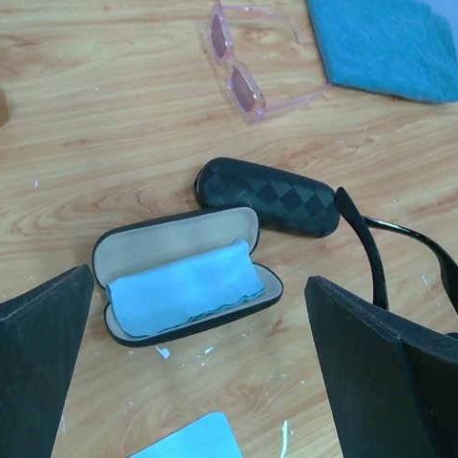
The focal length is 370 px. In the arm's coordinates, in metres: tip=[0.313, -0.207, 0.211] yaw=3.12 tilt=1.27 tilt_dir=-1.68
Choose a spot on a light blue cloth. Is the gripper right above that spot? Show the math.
Light blue cloth: pixel (157, 300)
Where the gripper would land: (136, 329)
Error right in the image: about 0.018 m
Error up in the image: about 0.029 m
Image right, in the arm's axes = (cos(yaw), sin(yaw)) = (cos(3.12), sin(3.12)) = (-1.000, 0.022)
Image up, in the arm's axes = (-sin(yaw), cos(yaw)) = (-0.022, -1.000)
Move = error right * image right + error up * image up = 0.018 * (-1.000, 0.022) + 0.029 * (-0.022, -1.000) = (-0.019, -0.029) m
Target = tip + move = (0.313, -0.207) + (-0.019, -0.029) = (0.294, -0.236) m
Distance to move = sqrt((-0.019)^2 + (-0.029)^2) = 0.035 m
Lined up (within 0.02 m)? 0.035 >= 0.02, so no
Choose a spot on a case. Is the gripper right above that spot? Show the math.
Case: pixel (293, 202)
Where the gripper would land: (136, 329)
Error right in the image: about 0.146 m
Error up in the image: about 0.134 m
Image right, in the arm's axes = (cos(yaw), sin(yaw)) = (cos(3.12), sin(3.12)) = (-1.000, 0.022)
Image up, in the arm's axes = (-sin(yaw), cos(yaw)) = (-0.022, -1.000)
Move = error right * image right + error up * image up = 0.146 * (-1.000, 0.022) + 0.134 * (-0.022, -1.000) = (-0.149, -0.131) m
Target = tip + move = (0.313, -0.207) + (-0.149, -0.131) = (0.164, -0.338) m
Distance to move = sqrt((-0.149)^2 + (-0.131)^2) = 0.198 m
Lined up (within 0.02 m)? 0.198 >= 0.02, so no
